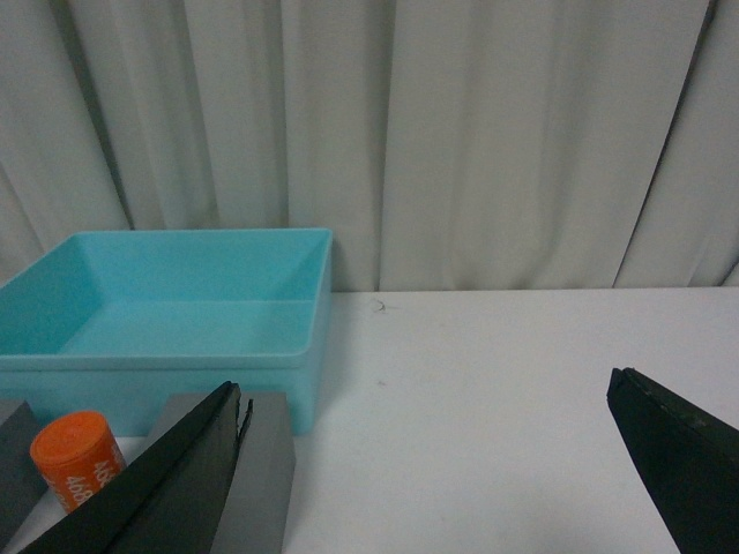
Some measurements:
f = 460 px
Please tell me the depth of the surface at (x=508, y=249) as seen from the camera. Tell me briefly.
In this image, the depth of the surface at (x=508, y=249) is roughly 23.6 inches.
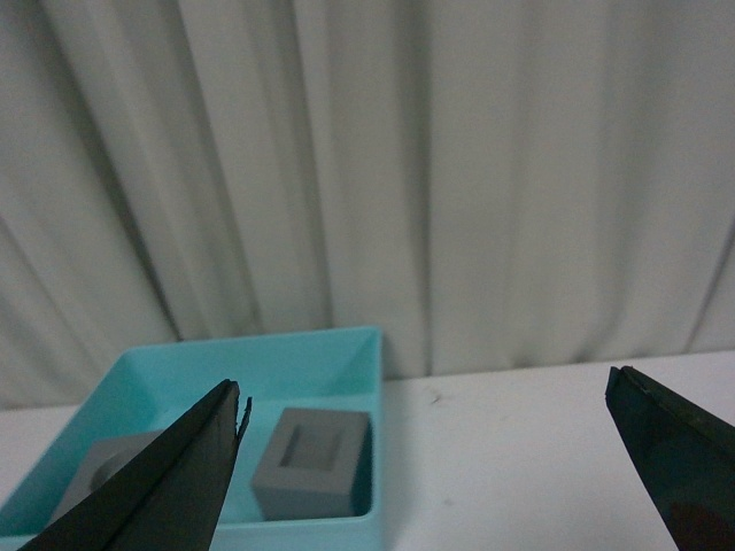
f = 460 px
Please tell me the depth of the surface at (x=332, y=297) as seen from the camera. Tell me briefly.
In this image, the depth of the surface at (x=332, y=297) is roughly 20.5 inches.
